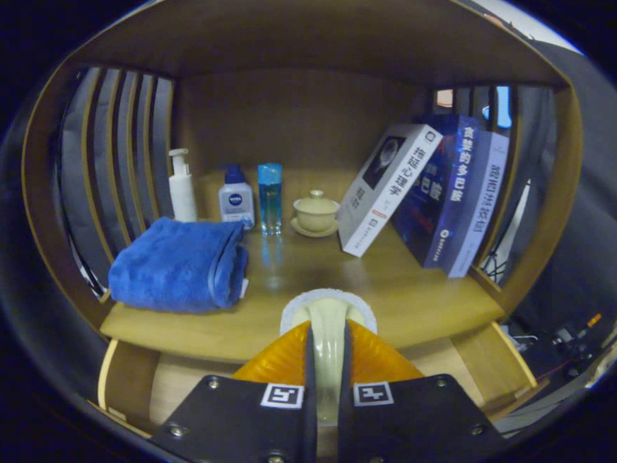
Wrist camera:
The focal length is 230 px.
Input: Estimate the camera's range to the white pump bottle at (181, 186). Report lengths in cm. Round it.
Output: about 35 centimetres
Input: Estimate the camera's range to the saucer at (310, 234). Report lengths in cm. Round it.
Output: about 39 centimetres
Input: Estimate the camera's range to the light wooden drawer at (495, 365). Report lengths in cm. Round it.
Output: about 18 centimetres
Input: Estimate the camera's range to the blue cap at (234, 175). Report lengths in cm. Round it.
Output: about 37 centimetres
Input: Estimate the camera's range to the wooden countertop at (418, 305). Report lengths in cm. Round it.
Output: about 25 centimetres
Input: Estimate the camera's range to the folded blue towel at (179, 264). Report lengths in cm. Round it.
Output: about 23 centimetres
